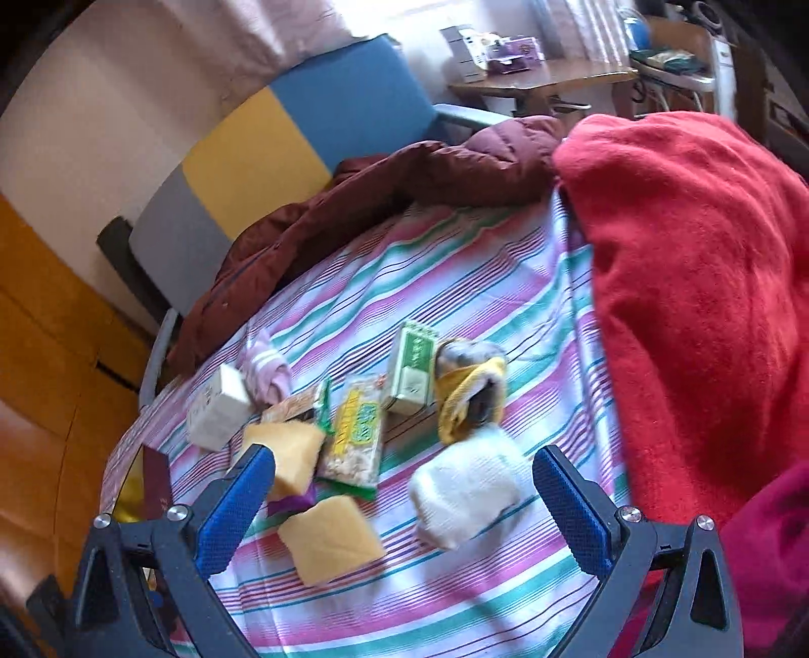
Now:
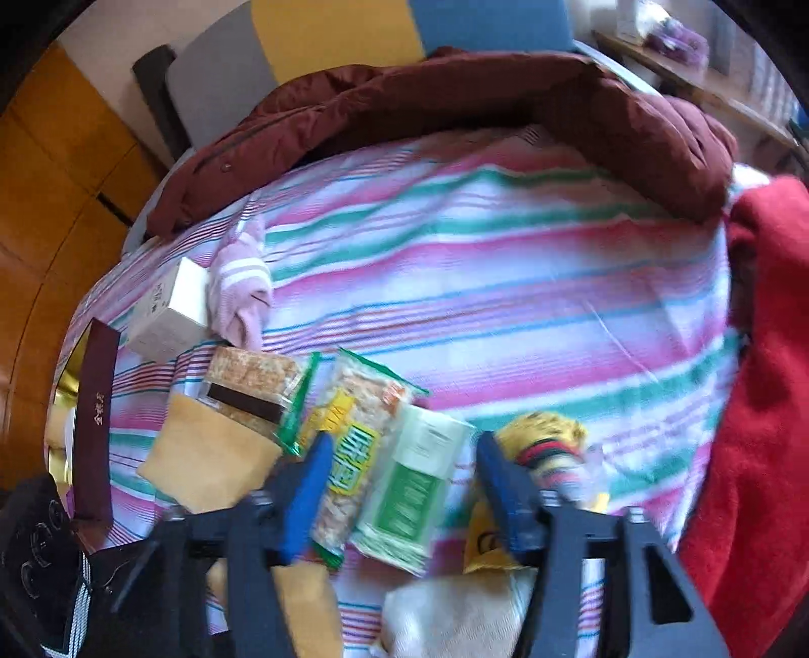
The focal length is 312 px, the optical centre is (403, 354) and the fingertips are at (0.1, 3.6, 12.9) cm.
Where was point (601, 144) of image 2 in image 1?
[451, 193]
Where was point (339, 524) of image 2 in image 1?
[368, 464]
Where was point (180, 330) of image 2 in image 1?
[231, 413]
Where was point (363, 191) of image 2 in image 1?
[325, 291]
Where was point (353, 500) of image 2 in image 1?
[372, 446]
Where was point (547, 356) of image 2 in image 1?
[459, 326]
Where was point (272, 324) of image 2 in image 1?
[295, 387]
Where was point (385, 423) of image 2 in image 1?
[379, 396]
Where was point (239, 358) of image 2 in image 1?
[281, 405]
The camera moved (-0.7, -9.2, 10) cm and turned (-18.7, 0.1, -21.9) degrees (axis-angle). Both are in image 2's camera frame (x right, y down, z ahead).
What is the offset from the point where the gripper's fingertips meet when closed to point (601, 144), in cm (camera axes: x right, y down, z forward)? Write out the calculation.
In image 1: (451, 193)
Lens distortion: too large to triangulate
Depth ≈ 16.7 cm
Right of the camera ≈ 15.8 cm
Down from the camera ≈ -16.8 cm
Offset = (right, down, depth) - fingertips = (15.8, -16.8, 16.7) - (0.1, 3.6, 12.9) = (15.7, -20.4, 3.8) cm
Would closing now pinch that exact spot? no
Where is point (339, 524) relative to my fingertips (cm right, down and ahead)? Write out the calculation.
In image 1: (368, 464)
Lens distortion: too large to triangulate
Depth ≈ 13.7 cm
Right of the camera ≈ -3.2 cm
Down from the camera ≈ 8.4 cm
Offset = (right, down, depth) - fingertips = (-3.2, 8.4, 13.7) - (0.1, 3.6, 12.9) = (-3.3, 4.8, 0.8) cm
Would closing now pinch that exact spot? no
